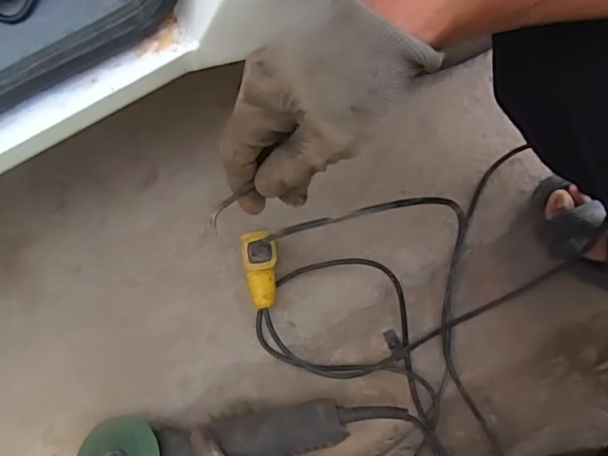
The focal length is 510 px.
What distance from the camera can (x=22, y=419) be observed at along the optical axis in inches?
22.90

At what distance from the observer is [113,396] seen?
23.68 inches

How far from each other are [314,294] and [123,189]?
28.8 centimetres

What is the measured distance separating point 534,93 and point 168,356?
1.587ft

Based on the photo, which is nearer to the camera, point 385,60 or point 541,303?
point 385,60

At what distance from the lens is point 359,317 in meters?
0.653

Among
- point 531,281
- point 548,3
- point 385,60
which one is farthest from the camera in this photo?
point 531,281

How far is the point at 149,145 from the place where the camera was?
0.662 m

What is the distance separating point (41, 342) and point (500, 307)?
0.589 metres

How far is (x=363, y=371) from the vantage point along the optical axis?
0.612 meters

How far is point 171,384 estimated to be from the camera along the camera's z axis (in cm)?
61.5

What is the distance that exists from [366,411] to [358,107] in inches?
14.56

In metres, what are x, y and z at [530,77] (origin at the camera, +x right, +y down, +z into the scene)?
(0.184, -0.122, 0.445)

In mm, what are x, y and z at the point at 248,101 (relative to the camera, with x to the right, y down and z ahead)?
(-32, -70, 289)

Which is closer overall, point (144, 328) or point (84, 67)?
point (84, 67)

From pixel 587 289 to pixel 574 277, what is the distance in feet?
0.113

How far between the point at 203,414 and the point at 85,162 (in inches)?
14.27

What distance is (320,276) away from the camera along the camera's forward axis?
0.662 meters

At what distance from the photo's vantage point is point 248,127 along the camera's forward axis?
0.965 feet

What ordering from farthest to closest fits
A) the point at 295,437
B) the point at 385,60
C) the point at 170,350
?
the point at 170,350, the point at 295,437, the point at 385,60

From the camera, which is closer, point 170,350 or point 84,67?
point 84,67

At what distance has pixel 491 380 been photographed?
2.180 ft

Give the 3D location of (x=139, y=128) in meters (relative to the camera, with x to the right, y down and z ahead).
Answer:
(-0.215, -0.129, 0.655)
